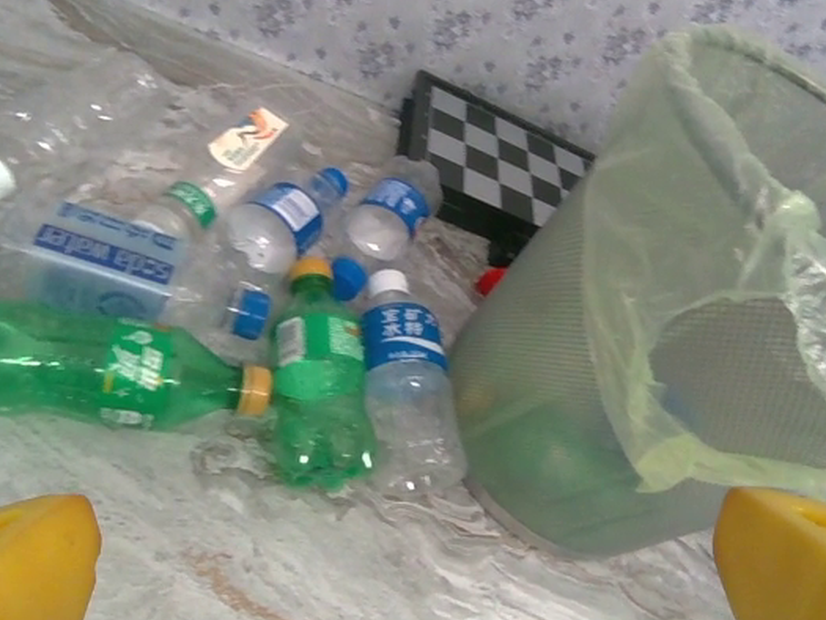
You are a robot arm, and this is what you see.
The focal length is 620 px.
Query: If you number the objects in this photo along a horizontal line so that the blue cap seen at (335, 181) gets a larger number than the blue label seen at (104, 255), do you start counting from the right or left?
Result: left
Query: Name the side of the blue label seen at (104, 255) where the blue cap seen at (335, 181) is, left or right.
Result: right
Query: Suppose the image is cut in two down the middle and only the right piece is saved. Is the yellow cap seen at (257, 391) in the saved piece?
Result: no
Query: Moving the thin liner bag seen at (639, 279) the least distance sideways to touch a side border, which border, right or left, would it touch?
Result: right
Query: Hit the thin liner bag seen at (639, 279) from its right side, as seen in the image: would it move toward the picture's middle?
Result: yes
